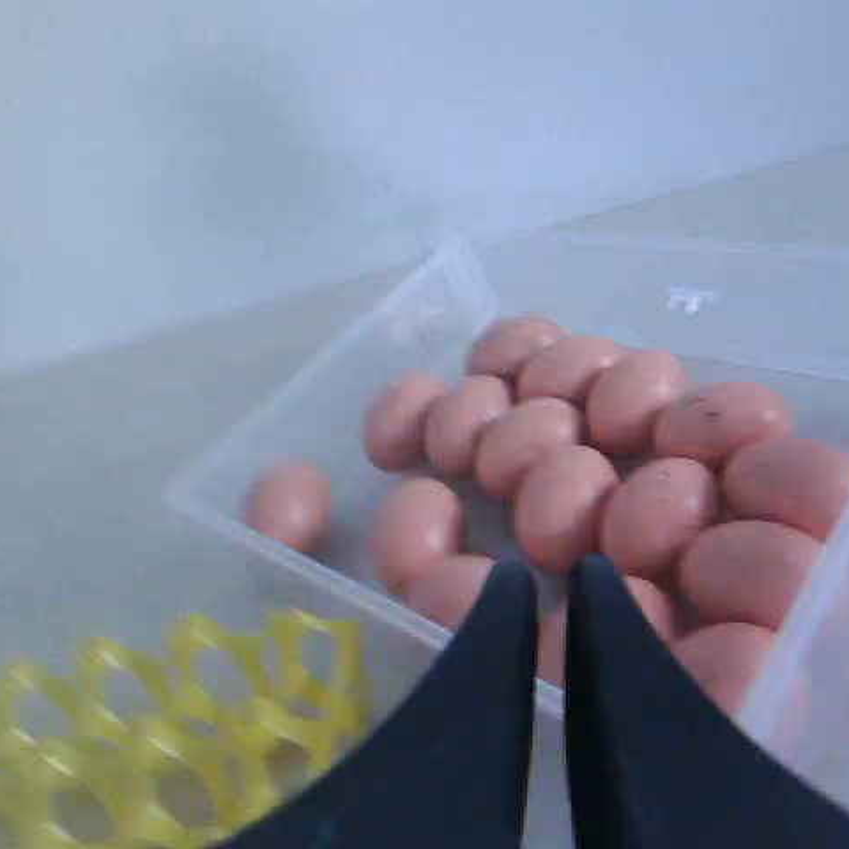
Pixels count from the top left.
Operator: If x were measured rightward from the left edge, which of the eggs near (566, 504) and the image centre would have the higher x, the centre or the object?
Robot: the object
Operator: On a centred gripper, which side is a bumper pad against the tray near (170, 717) least needed, left or right?
Robot: right
